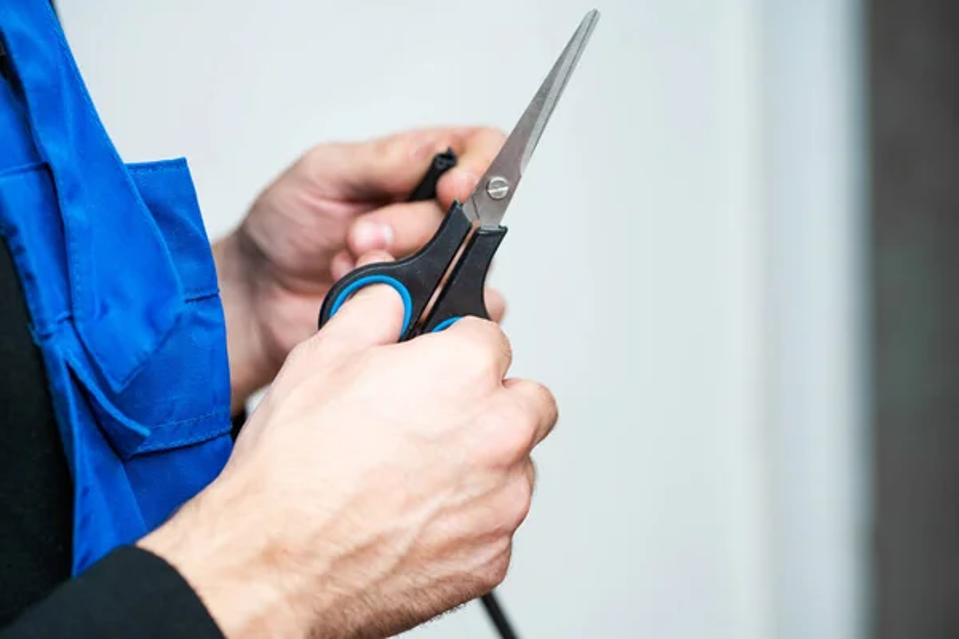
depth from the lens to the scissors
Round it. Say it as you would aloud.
Sixty-one centimetres.
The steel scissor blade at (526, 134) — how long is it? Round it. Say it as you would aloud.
Nine centimetres.
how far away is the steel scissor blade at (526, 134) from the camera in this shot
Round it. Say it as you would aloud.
Sixty centimetres.
